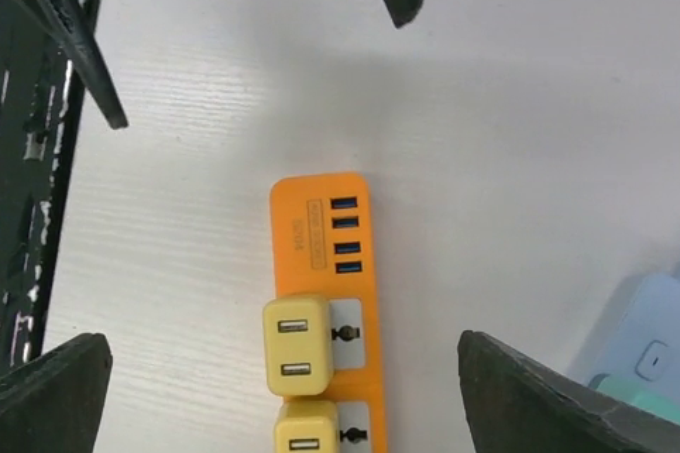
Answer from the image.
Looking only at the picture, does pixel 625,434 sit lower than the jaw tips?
yes
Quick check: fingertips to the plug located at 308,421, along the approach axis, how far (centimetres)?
3.0 centimetres
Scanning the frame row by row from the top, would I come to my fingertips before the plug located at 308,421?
yes
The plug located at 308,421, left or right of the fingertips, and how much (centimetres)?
1.1 centimetres to the right
